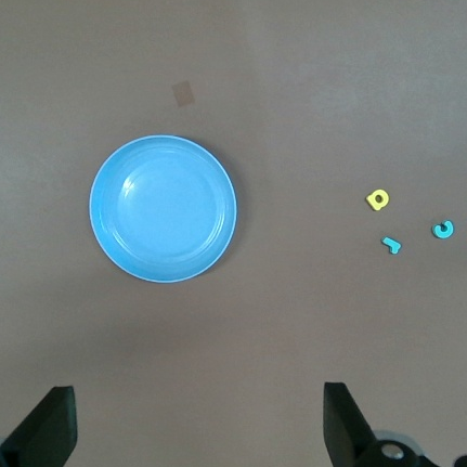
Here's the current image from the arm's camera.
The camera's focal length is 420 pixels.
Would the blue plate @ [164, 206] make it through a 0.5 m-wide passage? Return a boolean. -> true
